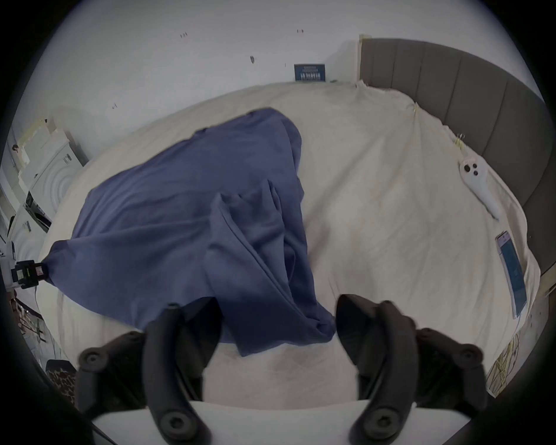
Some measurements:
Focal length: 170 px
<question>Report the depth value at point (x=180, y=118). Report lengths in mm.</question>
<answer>518</answer>
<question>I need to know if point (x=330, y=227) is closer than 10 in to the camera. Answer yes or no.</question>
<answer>yes</answer>
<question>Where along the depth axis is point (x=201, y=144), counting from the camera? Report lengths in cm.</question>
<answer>27</answer>
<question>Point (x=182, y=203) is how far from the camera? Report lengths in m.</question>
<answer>0.20</answer>
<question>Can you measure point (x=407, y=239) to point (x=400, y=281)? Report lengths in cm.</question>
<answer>5</answer>
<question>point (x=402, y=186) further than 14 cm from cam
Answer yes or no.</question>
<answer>yes</answer>
